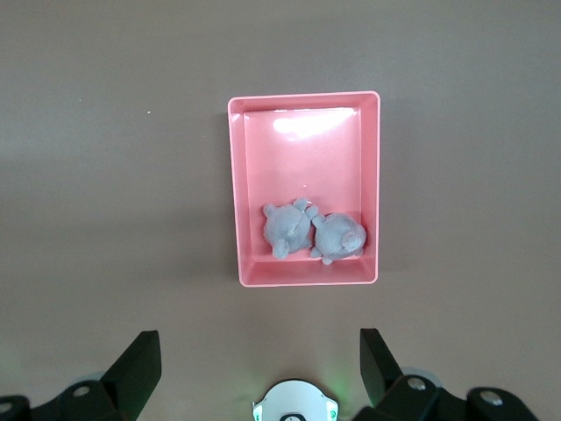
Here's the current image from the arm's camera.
**Find the pink-red bin. Give the pixel, then the depth in millimeters. If it isn't there, say 'n/a'.**
(302, 279), 611 mm

**Report the point-to-point distance between the surface at (200, 46) and the surface at (444, 176). Measure in millimeters. Just the number.**
518

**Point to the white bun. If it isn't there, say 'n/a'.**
n/a

